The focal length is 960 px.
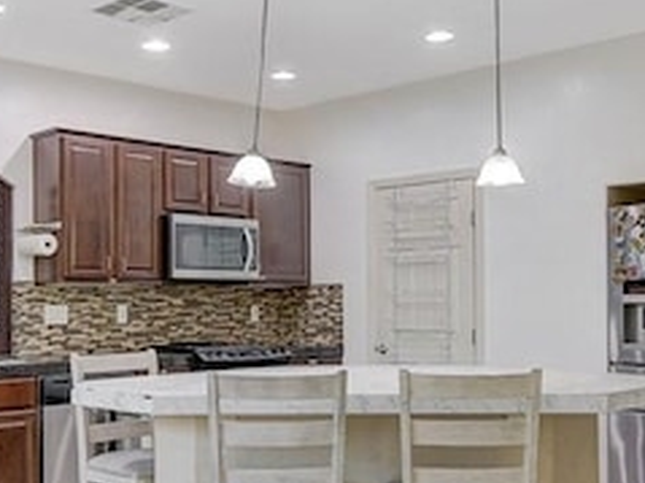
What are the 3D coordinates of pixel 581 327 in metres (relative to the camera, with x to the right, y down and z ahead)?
(1.46, 0.50, 5.53)

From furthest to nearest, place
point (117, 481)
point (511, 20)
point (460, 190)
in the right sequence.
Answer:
point (460, 190) → point (511, 20) → point (117, 481)

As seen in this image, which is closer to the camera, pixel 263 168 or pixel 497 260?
pixel 263 168

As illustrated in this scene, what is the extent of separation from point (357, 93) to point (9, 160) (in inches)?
96.2

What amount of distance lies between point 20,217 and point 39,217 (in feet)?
0.38

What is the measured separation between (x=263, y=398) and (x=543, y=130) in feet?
11.0

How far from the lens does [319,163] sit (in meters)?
7.09

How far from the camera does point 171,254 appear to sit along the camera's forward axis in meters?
6.04

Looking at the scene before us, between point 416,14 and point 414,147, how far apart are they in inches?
61.4

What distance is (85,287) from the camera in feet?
19.7

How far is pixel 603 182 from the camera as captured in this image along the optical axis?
552cm

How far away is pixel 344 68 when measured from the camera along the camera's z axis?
608 centimetres

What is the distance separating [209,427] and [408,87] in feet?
12.5

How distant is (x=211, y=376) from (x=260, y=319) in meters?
4.15

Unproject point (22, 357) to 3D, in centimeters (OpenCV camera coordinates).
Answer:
(-178, 69, 554)

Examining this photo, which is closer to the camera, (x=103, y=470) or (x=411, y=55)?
(x=103, y=470)

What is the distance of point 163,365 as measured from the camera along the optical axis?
5842mm

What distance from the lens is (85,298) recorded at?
19.6 ft

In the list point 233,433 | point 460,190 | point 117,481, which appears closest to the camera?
point 233,433

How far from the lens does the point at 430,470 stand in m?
2.95

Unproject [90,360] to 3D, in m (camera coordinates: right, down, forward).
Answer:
(-1.07, 0.55, 4.32)

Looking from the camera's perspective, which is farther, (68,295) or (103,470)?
(68,295)

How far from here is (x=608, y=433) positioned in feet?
17.6
